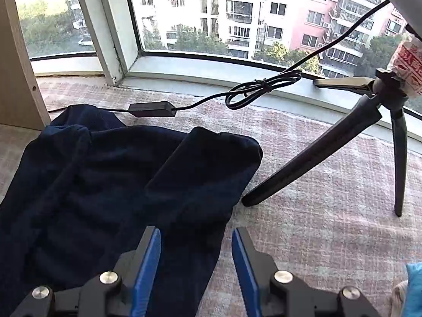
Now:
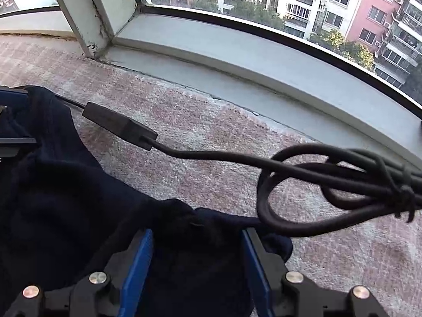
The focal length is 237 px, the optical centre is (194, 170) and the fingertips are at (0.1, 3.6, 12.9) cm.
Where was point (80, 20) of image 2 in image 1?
[108, 60]
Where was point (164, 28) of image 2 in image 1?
[157, 64]
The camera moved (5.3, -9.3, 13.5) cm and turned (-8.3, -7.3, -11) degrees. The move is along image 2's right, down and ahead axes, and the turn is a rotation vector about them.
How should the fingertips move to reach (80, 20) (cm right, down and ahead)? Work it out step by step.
Same point in image 1: (108, 60)
Lens distortion: too large to triangulate
Depth by eye ≈ 17.7 cm
Right of the camera ≈ -11.1 cm
Down from the camera ≈ -14.6 cm
Offset = (right, down, depth) − fingertips = (-11.1, -14.6, 17.7) − (0.1, 3.6, 12.9) = (-11.2, -18.2, 4.8) cm
Between the fingers? no
